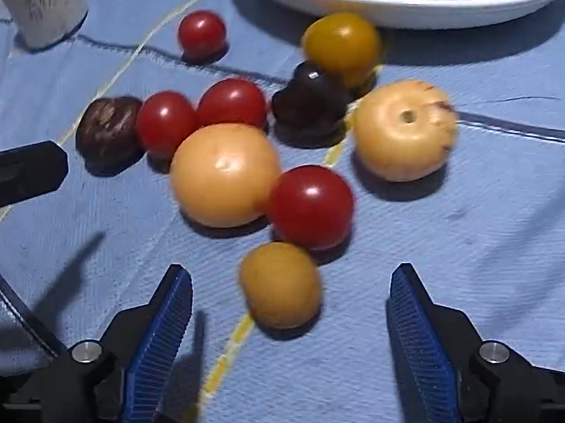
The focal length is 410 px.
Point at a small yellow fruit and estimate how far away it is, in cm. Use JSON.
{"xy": [281, 284], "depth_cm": 11.8}
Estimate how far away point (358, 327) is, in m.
0.13
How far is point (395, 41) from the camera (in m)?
0.22
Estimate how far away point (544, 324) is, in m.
0.11
